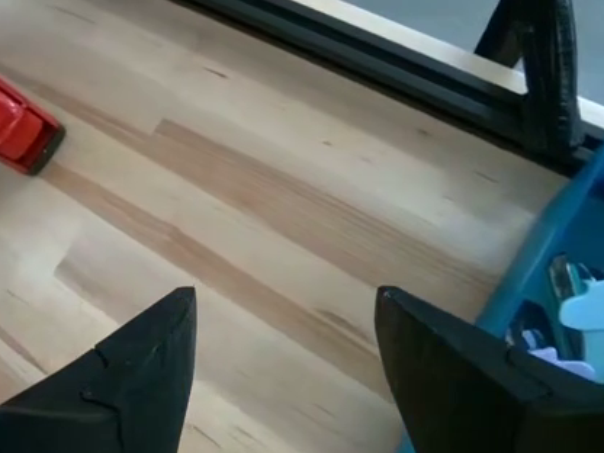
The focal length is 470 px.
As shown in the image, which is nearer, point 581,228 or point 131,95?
point 581,228

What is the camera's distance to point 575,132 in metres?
0.22

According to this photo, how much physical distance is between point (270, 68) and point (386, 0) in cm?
103.8

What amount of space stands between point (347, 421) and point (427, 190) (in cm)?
12.4

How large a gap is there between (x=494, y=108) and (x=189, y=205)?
16.9 centimetres

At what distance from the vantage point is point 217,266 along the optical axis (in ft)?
0.83

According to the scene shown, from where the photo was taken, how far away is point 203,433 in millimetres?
235

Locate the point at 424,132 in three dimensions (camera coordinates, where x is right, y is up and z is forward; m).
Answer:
(0.065, 0.051, 0.262)

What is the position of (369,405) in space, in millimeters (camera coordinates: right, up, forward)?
(32, -87, 233)

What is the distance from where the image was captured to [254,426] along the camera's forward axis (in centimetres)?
23.4

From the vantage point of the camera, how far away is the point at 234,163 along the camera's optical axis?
0.27m

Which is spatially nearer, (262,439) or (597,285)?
(597,285)

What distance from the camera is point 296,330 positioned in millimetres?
243

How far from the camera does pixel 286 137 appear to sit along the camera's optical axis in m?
0.27

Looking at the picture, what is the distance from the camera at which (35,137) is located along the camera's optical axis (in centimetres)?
25.5

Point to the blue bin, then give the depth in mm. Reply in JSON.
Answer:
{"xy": [588, 238], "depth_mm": 241}

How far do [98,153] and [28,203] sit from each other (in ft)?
0.17

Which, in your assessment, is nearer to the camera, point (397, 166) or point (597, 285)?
point (597, 285)
